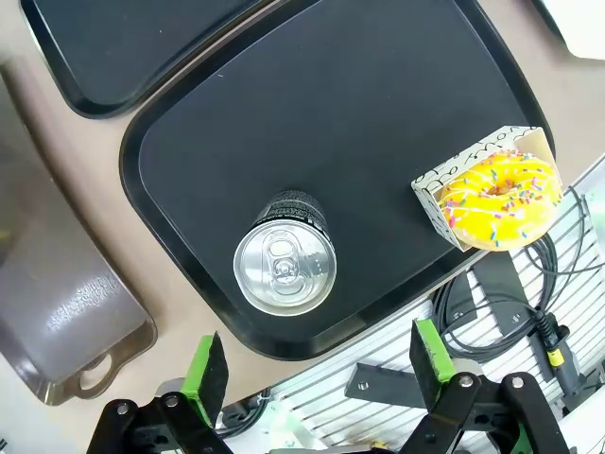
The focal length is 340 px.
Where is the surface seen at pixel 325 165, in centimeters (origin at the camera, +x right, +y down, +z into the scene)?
(1.9, -5.3, 26.9)

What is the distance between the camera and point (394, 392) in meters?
0.491

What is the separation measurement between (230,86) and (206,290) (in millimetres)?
175

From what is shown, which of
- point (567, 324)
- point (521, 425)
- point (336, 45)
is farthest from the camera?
point (567, 324)

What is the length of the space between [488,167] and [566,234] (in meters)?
0.366

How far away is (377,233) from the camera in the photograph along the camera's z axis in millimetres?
282

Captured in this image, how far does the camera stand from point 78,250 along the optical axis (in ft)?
0.965

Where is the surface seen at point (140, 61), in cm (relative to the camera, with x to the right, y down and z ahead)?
(-14.0, -14.8, 24.9)

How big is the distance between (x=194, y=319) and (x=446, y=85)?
1.011 ft

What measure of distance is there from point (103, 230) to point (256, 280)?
0.206 m

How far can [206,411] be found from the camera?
0.100m

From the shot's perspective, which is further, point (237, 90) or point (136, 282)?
point (136, 282)

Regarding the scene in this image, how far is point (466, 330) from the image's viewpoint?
0.468 meters

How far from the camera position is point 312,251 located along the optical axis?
168 mm

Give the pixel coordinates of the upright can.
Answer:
(285, 266)

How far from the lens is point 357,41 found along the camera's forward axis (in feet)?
0.794

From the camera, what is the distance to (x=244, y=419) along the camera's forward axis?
48.7cm

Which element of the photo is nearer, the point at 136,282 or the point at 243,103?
the point at 243,103
